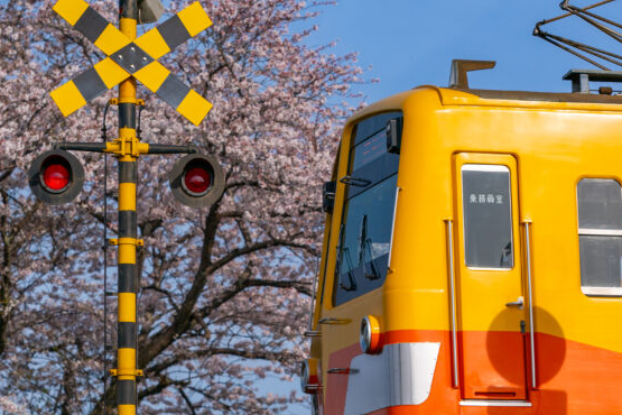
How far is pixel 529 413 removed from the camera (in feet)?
66.8

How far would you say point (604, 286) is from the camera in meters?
20.9

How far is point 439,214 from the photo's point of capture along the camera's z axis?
2048 centimetres

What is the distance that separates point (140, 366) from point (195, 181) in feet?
62.4

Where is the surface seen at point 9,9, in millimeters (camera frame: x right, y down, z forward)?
(-4651, -3052, 42582)

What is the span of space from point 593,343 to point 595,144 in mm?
1627

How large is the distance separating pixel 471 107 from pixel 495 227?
956 millimetres

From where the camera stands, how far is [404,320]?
792 inches

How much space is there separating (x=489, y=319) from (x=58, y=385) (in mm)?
19588

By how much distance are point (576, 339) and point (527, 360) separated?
0.44 meters

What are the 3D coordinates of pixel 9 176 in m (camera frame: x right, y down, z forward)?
(-4.21, -0.43, 38.47)

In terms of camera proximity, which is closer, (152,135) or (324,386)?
(324,386)

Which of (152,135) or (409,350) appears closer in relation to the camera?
(409,350)

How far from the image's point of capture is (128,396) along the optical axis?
60.6 ft

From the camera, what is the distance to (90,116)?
39.1 m

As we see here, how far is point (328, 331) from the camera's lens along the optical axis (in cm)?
2303

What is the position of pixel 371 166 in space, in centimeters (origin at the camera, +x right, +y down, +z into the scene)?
(49, -33, 2214)

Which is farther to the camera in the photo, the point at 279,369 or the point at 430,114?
the point at 279,369

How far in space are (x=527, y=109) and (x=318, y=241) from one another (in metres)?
17.7

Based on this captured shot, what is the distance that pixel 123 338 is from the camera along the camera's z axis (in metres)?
18.6

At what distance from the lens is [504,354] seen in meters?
20.4
